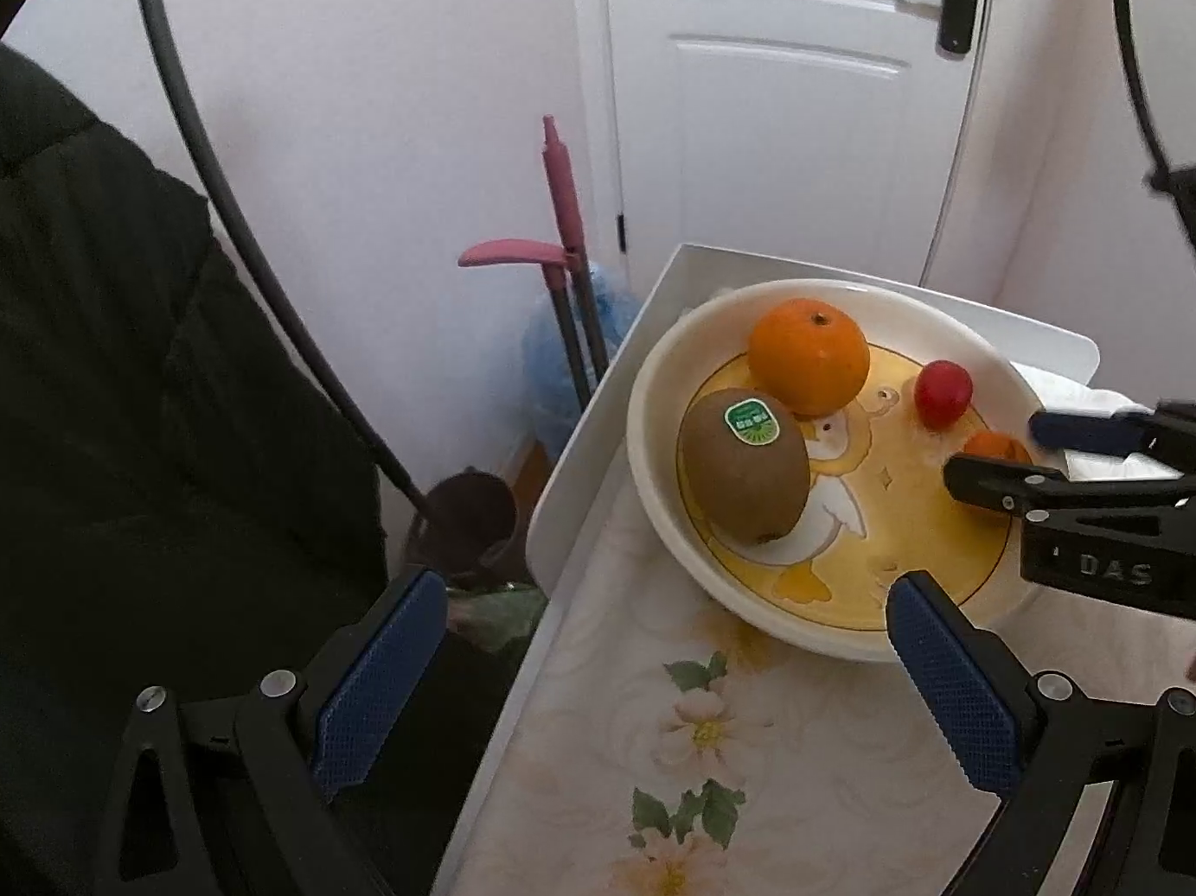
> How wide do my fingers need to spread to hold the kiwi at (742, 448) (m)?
0.045 meters.
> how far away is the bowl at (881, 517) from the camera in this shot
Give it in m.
0.210 meters.
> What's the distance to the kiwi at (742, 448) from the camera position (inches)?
7.4 inches.
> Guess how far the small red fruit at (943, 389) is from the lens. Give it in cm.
22.8 centimeters.
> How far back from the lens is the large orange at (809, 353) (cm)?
21.8 centimeters.
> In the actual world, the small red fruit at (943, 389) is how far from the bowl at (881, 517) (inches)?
2.8 inches.
